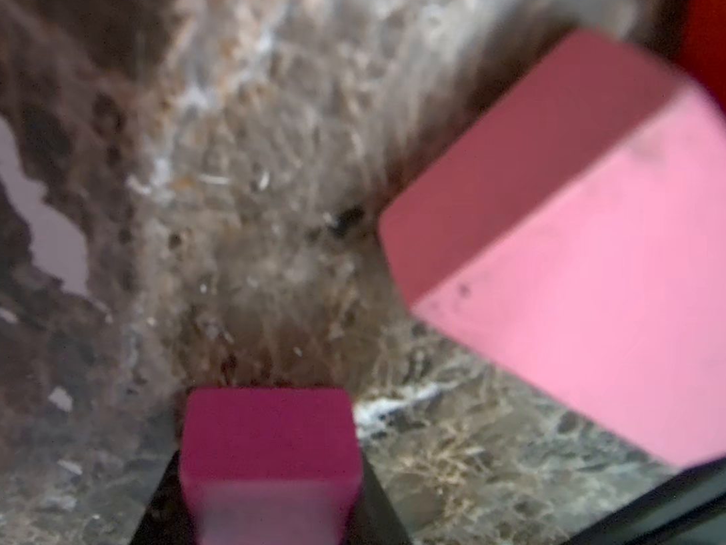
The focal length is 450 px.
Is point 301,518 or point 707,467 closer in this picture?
point 301,518

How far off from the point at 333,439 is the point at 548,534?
0.340 feet

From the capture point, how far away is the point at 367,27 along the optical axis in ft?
0.136

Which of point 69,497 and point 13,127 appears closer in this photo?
point 13,127

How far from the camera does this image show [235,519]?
0.255ft

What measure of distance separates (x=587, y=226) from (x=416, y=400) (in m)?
0.055

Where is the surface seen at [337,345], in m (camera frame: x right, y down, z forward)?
(-0.005, 0.011, 0.075)

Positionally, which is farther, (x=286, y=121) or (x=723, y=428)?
(x=723, y=428)

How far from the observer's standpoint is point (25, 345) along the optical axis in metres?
0.064

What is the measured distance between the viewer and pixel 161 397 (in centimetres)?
7.8

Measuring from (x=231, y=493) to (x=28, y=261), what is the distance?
0.148 ft

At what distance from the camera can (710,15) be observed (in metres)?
0.045

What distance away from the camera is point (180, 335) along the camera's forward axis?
0.068 meters

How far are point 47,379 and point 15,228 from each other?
3.3cm

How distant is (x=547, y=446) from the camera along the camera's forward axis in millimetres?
111

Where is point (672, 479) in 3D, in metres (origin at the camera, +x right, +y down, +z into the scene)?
(0.071, 0.045, 0.130)

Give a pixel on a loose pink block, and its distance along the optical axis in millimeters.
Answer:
[633,275], 48 millimeters

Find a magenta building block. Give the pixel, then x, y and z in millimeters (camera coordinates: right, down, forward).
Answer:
(269, 455), at (-15, 27, 73)

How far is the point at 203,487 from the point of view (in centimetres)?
7.0
